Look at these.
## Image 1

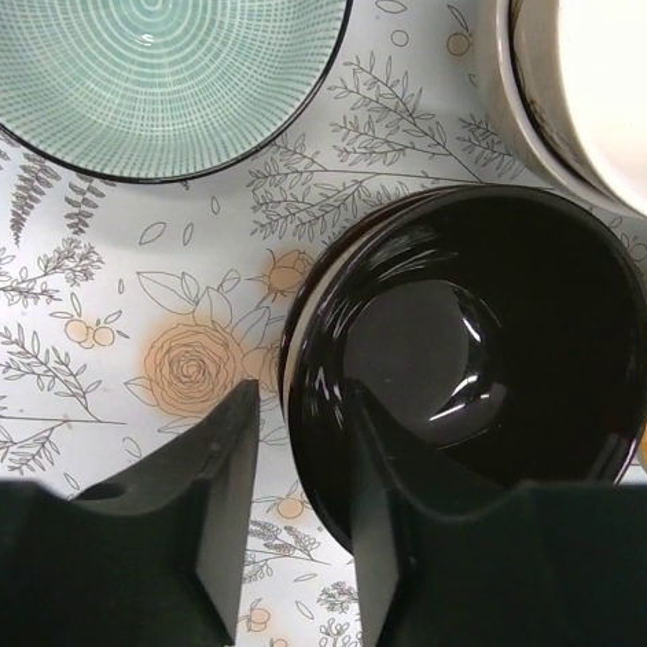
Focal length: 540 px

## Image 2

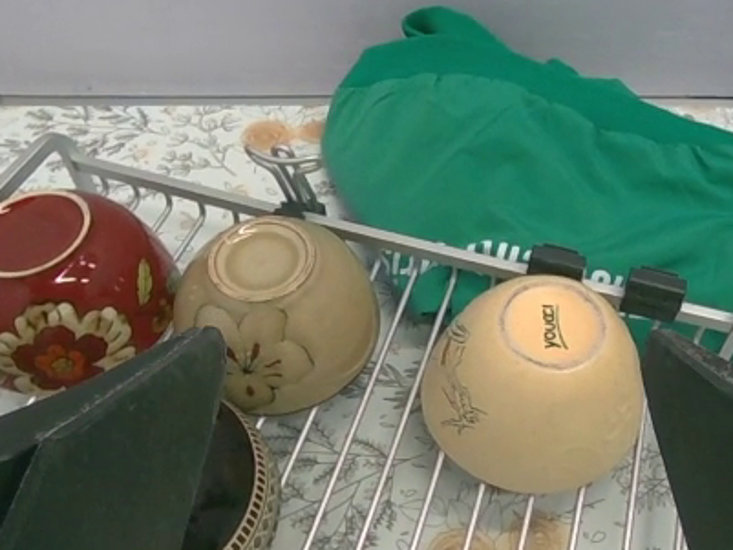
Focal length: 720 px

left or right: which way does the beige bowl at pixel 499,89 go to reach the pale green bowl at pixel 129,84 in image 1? left
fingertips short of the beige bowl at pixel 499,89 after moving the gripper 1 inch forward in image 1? Yes
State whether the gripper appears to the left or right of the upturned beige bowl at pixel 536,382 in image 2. left
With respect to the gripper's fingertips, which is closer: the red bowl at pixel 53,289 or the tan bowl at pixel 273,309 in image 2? tan bowl
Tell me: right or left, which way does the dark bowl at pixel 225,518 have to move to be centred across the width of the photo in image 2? right
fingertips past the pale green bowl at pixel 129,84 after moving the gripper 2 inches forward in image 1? No
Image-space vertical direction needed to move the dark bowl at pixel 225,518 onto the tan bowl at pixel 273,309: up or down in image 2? up
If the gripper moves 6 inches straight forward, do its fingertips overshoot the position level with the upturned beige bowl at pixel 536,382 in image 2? Yes
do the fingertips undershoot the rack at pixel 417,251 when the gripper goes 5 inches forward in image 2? Yes
